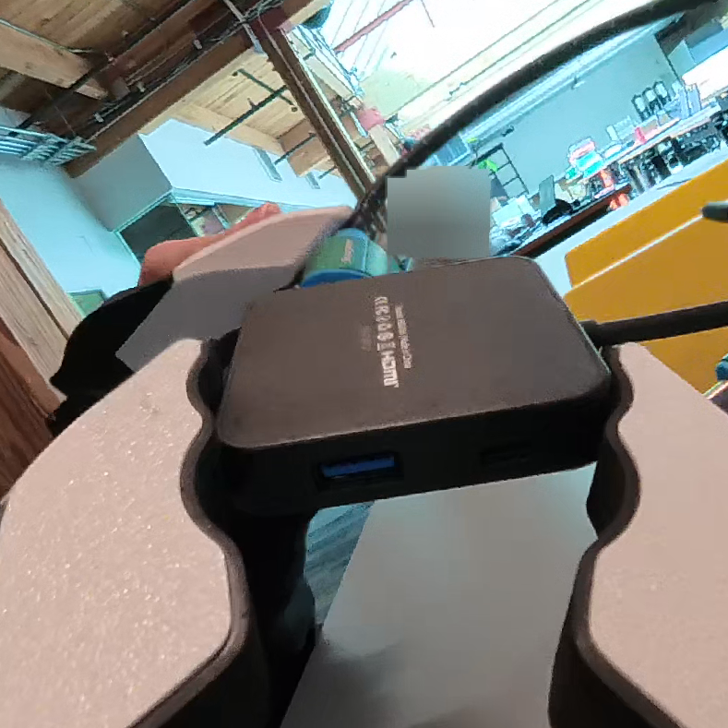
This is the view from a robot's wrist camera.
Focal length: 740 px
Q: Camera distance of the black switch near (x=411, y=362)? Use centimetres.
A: Approx. 12.0 cm.
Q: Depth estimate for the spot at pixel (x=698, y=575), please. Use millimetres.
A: Approx. 77 mm.
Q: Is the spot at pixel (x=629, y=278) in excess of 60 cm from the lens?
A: No.
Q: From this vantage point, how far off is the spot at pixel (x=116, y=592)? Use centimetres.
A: Approx. 7.9 cm.
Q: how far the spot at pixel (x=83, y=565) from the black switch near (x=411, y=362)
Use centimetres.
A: Approx. 5.8 cm.
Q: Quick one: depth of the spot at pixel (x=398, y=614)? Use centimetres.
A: Approx. 38.5 cm.
